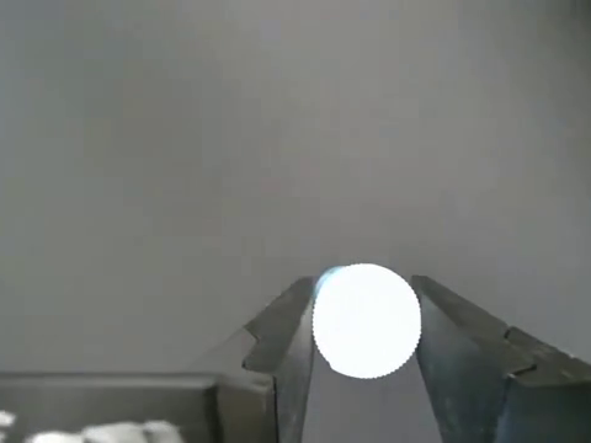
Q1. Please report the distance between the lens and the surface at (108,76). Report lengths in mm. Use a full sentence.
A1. As far as I can tell, the surface at (108,76) is 226 millimeters from the camera.

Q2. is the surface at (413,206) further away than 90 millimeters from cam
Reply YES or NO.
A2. YES

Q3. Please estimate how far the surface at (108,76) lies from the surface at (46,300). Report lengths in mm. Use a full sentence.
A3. The straight-line distance between the surface at (108,76) and the surface at (46,300) is 126 millimeters.

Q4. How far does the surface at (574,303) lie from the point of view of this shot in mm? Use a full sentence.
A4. Seen from the camera, the surface at (574,303) lies at a depth of 160 millimeters.

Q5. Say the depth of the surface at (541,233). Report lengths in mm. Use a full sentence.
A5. Along the camera's viewing axis, the surface at (541,233) is 166 millimeters out.

